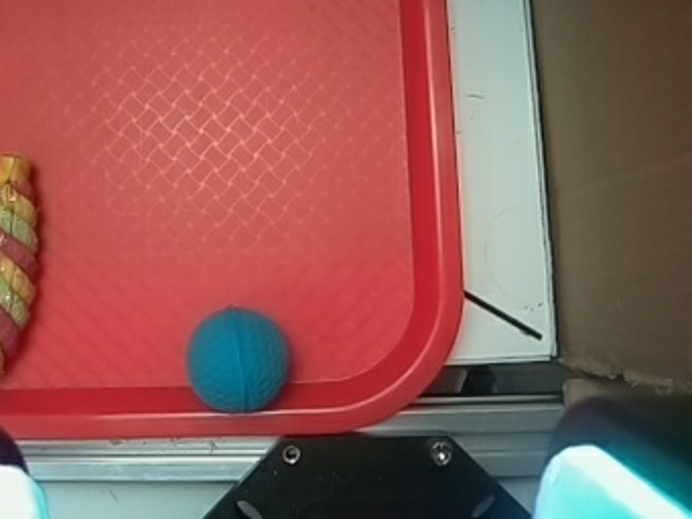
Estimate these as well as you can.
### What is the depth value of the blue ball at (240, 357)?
10.4 inches

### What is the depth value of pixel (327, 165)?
11.6 inches

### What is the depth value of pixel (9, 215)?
10.7 inches

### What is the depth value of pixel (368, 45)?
11.7 inches

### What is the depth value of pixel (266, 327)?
10.8 inches

